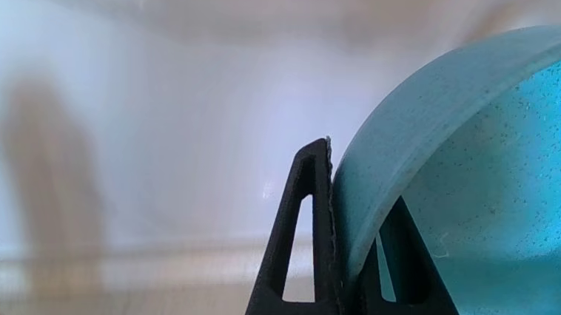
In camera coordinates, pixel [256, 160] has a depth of 36.4 centimetres.
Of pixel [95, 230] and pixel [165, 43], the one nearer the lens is pixel [165, 43].
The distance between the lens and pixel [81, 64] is 29.0 centimetres.
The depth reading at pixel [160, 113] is 32.3 centimetres.
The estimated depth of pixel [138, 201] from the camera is 36.4 centimetres.
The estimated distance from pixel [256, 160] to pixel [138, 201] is 9.6 centimetres.
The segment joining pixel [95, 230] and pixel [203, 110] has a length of 13.6 centimetres.
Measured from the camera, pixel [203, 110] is 32.8 centimetres away.
